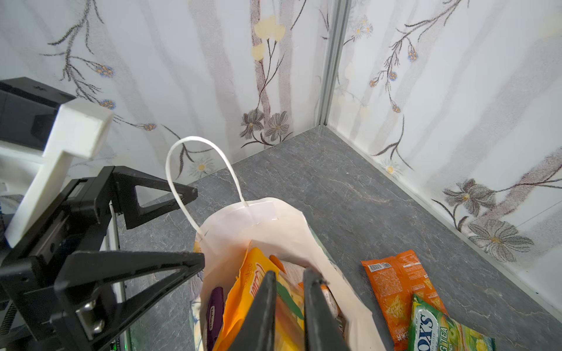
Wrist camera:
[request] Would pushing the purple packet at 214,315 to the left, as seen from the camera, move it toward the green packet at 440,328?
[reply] No
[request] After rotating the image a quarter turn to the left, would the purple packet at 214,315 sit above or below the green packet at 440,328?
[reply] Below
